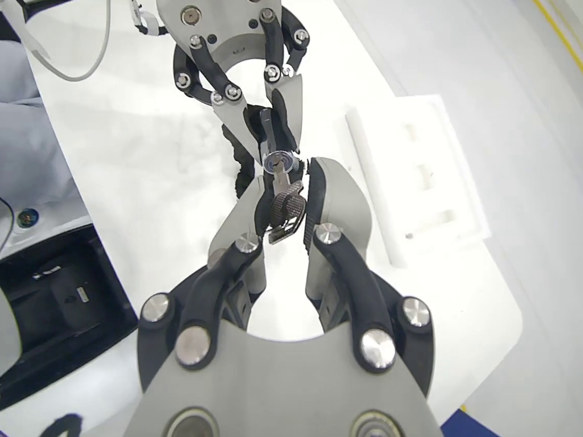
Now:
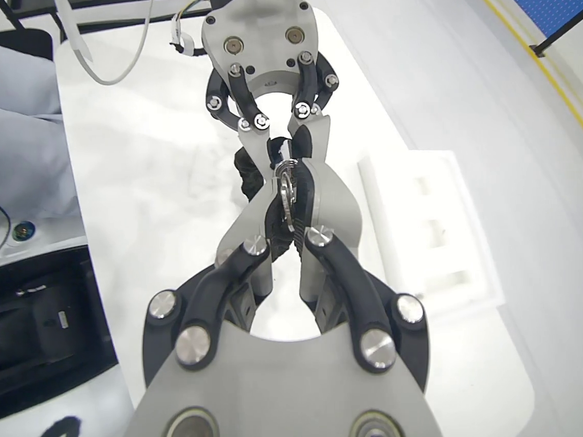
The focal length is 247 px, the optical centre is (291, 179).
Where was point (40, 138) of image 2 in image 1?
[24, 124]
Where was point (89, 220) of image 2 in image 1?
[89, 199]
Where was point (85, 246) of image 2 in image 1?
[91, 224]
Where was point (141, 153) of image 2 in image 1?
[126, 127]
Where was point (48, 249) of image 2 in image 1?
[55, 232]
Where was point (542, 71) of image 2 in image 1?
[535, 4]
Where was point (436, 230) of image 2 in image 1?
[425, 174]
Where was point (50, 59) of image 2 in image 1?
[18, 41]
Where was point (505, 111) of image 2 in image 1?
[498, 50]
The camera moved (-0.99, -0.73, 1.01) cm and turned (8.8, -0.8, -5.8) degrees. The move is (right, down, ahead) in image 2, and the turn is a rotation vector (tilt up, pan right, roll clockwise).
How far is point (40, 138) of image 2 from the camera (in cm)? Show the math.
Match in image 1: (24, 124)
Lens distortion: too large to triangulate
Depth ≈ 44.7 cm
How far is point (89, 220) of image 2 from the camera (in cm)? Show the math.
Match in image 1: (89, 199)
Lens distortion: small
With the camera's turn undone = (89, 199) rotated by (-8.8, 0.8, 5.8) degrees = (88, 217)
Disparity in y = 217 - 220 = -3 px, too small to triangulate
Depth ≈ 35.5 cm
